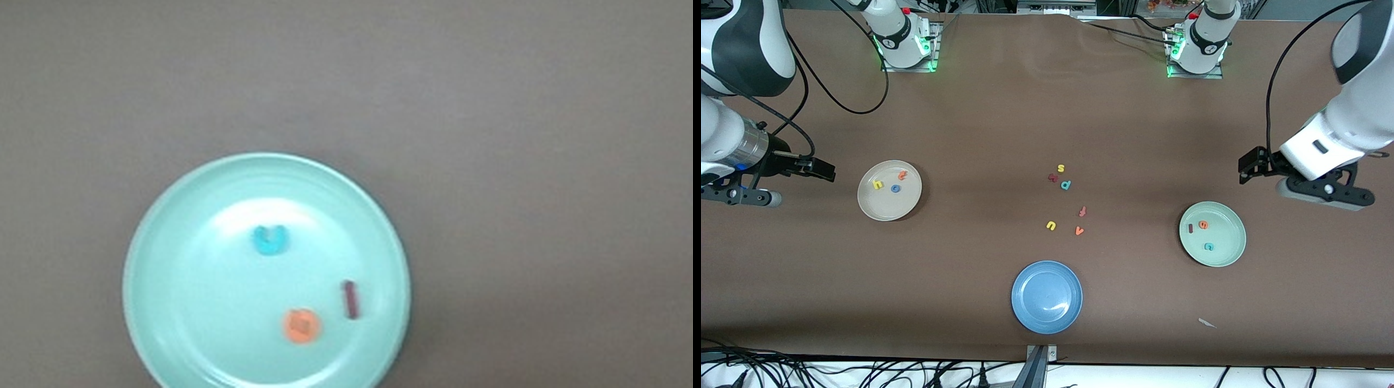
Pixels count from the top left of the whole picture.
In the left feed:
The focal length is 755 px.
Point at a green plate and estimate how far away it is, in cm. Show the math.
Position in the image: (206, 334)
Edges: (123, 294), (409, 294)
Span in pixels = 409 - 123 = 286 px
Real span ≈ 20.2 cm
Distance from the camera = focal length × real span / span in pixels = 755 × 20.2 / 286 = 53.3 cm
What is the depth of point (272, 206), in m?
0.54
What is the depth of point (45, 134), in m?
0.54
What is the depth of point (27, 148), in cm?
54.1
